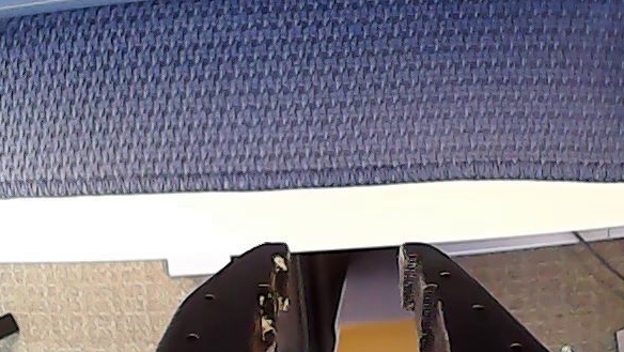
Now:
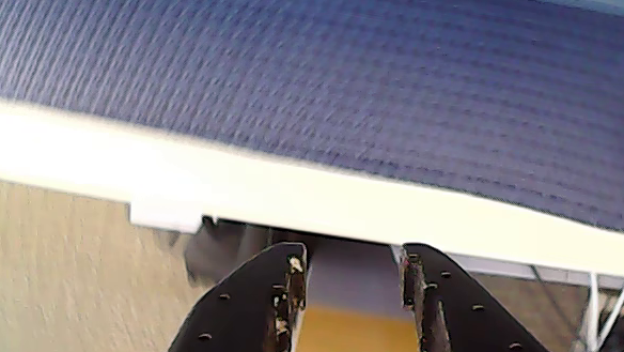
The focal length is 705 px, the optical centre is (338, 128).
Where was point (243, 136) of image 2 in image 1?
[235, 171]
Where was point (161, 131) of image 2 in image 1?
[156, 184]
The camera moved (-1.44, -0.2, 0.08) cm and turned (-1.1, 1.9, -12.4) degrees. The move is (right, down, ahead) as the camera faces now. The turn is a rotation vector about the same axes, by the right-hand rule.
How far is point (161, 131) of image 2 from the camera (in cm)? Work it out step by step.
Match in image 1: (156, 184)
Lens distortion: small
With the camera's turn undone = (156, 184) rotated by (1.1, -1.9, 12.4) degrees = (125, 128)
Parallax in x = 125 - 161 = -36 px
Pixels from centre = 125 - 338 = -213 px
Depth = (focal length * move right - pixels from centre * move ahead) / parallax = (705 * (-1.44) - (-213) * 0.08) / (-36) = (-1015.2 - (-17.04)) / (-36) = -998.16 / (-36) = 27.7 cm
